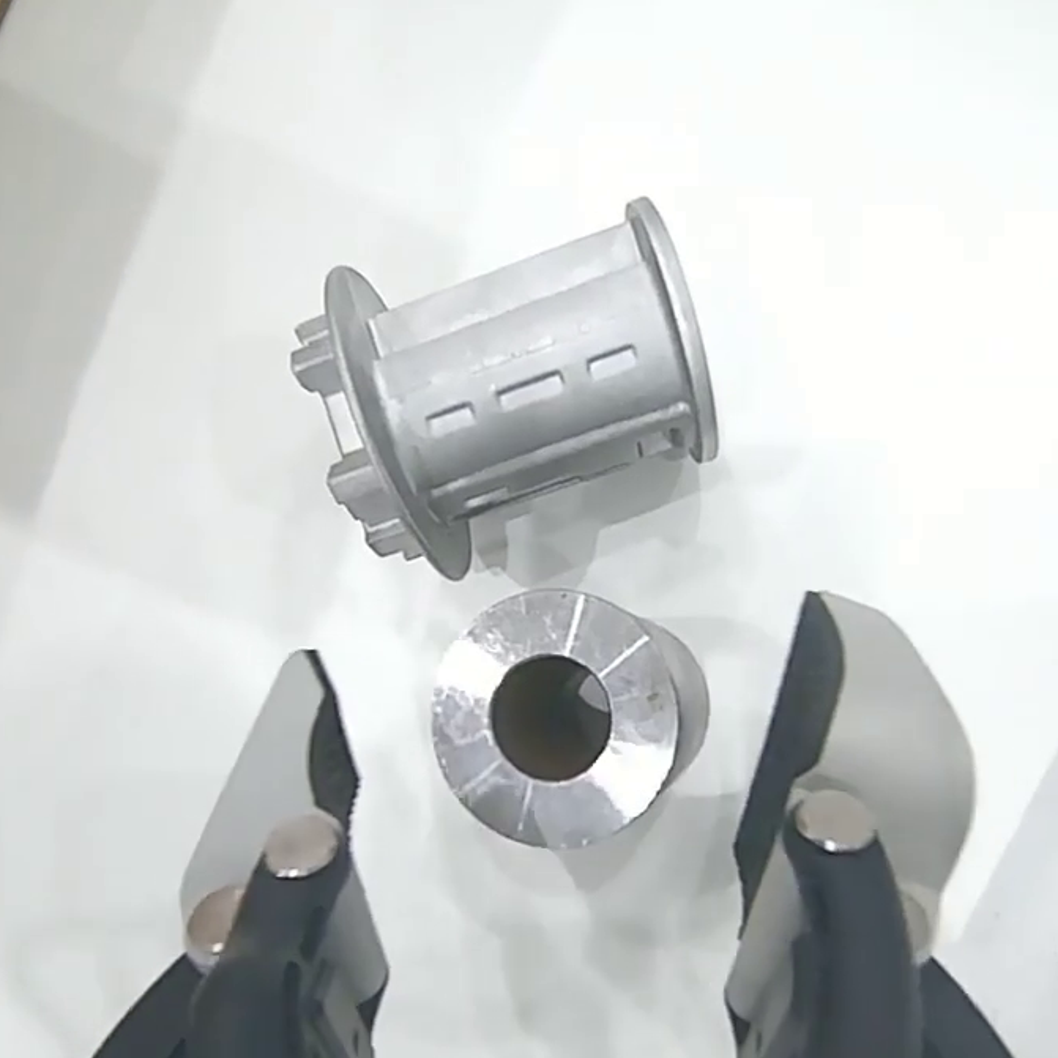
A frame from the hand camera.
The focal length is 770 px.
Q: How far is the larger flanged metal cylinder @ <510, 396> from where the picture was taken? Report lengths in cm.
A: approximately 12.6 cm
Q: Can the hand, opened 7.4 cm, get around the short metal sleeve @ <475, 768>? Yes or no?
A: yes
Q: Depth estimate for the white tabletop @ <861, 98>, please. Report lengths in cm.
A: approximately 15.7 cm
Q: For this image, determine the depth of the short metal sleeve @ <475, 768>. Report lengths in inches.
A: approximately 4.7 in
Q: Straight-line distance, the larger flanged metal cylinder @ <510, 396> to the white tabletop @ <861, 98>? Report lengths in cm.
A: approximately 11.0 cm
